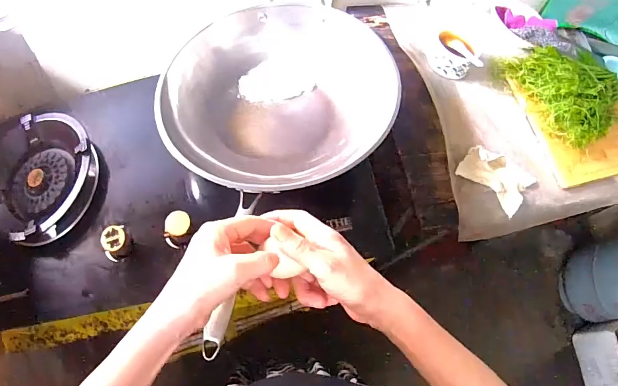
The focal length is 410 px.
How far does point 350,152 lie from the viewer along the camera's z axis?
540mm

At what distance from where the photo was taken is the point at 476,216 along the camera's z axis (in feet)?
2.070

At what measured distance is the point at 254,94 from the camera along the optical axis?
0.673 metres

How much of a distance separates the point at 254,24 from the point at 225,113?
0.157 metres

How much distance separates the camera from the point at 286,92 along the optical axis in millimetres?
675

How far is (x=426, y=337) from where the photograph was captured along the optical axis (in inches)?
13.43

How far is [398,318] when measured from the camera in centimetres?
34.1

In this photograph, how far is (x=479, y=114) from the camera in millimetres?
714

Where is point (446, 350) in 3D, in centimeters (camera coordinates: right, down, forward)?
(12.7, 13.9, 33.7)

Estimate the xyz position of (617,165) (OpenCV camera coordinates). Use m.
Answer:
(0.665, -0.095, 0.699)

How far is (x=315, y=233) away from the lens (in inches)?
14.73

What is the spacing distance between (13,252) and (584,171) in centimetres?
105.1

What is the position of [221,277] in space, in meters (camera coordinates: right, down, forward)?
(-0.068, 0.065, 0.307)

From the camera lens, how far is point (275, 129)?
2.107ft
